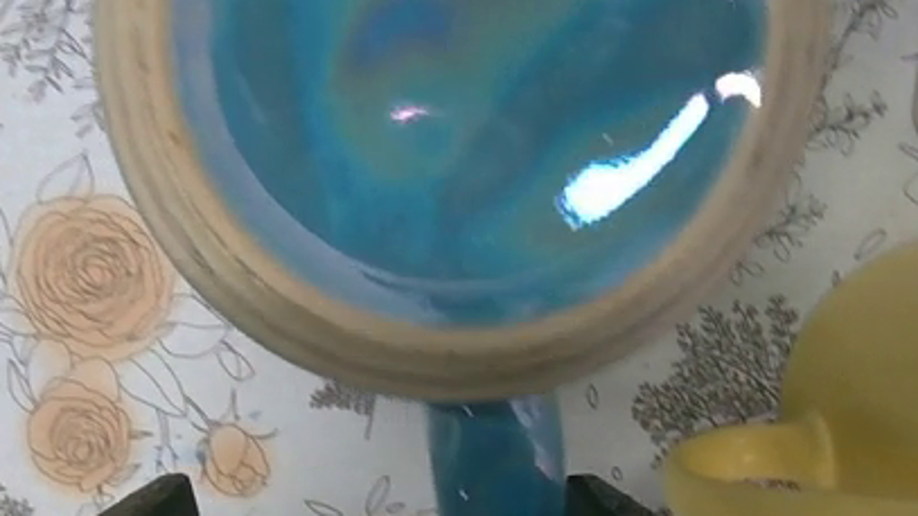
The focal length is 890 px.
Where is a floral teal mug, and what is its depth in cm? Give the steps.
Location: (459, 100)
Endpoints: (145, 214), (765, 214)
Size in the image = 765 - 145 = 620 px
Actual size ≈ 7.1 cm
Distance = focal length * actual size / size in the image = 890 * 7.1 / 620 = 10.2 cm
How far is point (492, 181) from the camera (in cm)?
10.1
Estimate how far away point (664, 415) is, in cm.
22.0
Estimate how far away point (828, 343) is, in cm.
20.3
